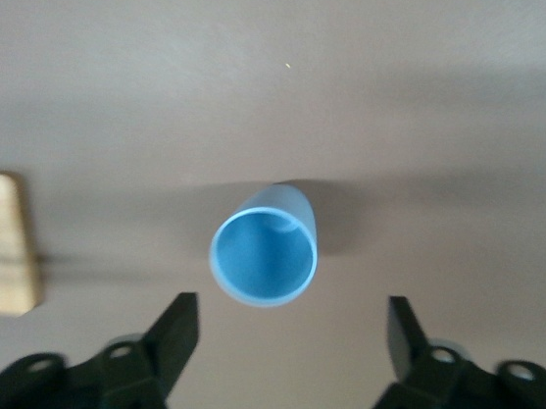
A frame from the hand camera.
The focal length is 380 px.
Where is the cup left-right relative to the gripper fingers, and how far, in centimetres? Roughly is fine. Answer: Left 4cm.
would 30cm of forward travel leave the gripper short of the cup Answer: No.
